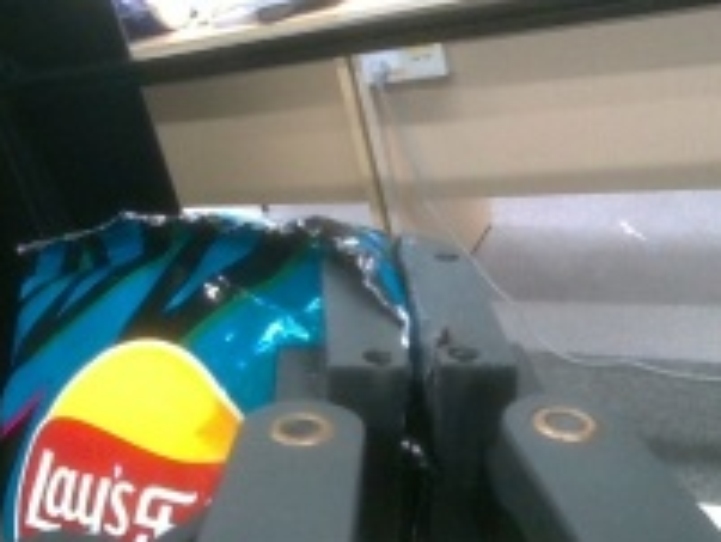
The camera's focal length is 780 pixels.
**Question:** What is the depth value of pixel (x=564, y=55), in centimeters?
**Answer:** Around 137.5 centimeters

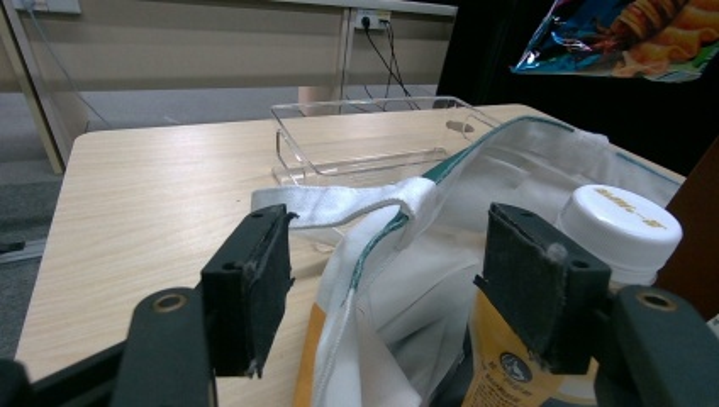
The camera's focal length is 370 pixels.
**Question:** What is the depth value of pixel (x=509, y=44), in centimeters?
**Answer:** Around 133.9 centimeters

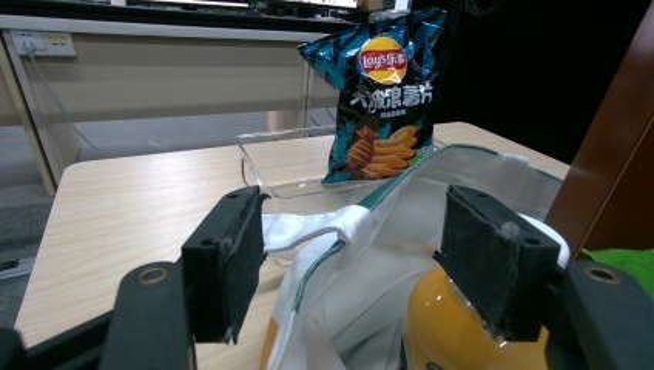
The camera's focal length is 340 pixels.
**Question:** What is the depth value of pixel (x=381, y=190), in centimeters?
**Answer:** Around 19.4 centimeters

